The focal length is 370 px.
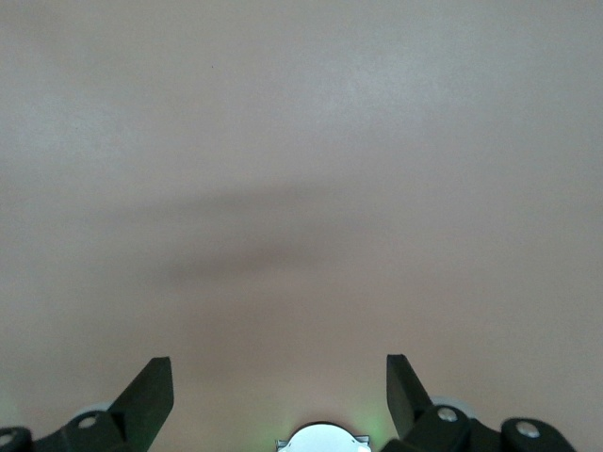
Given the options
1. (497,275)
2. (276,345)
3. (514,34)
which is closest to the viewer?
(514,34)

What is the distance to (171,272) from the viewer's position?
0.655m

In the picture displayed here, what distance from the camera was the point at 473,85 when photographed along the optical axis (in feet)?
1.813

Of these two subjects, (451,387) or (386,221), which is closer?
(386,221)

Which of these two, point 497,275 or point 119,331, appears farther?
point 119,331

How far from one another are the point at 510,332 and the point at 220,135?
0.617 metres

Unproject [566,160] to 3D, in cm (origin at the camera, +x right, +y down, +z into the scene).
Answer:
(41.7, -10.6, 57.3)

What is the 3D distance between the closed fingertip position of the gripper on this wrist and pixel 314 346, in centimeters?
54.2

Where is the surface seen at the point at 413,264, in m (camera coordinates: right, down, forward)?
(0.189, 0.064, 0.632)

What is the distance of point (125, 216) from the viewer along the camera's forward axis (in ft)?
2.076

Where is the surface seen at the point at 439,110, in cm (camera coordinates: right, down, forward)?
(21.1, -18.2, 56.5)

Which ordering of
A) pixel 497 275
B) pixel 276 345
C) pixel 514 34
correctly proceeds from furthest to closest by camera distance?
pixel 276 345, pixel 497 275, pixel 514 34

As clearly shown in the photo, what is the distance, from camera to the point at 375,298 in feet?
2.142

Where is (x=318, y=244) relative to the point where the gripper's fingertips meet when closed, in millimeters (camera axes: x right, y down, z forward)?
(37, -30, 471)

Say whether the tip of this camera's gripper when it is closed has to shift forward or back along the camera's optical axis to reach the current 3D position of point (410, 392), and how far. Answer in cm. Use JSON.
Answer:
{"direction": "back", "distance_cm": 4.6}

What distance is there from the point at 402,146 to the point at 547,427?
0.529 metres

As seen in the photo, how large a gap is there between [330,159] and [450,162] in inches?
7.63

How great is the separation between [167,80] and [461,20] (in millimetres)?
456

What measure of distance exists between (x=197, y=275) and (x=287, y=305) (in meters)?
0.172

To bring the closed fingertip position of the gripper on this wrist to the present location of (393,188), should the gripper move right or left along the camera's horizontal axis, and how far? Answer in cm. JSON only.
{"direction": "right", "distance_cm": 15.8}

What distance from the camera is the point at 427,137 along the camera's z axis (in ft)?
1.892

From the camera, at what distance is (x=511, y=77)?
54.7 cm

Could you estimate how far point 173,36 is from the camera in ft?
1.828

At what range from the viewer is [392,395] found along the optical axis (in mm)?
141

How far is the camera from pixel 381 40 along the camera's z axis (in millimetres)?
545

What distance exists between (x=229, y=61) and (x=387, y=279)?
1.457ft

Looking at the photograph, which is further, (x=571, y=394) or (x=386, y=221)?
(x=571, y=394)
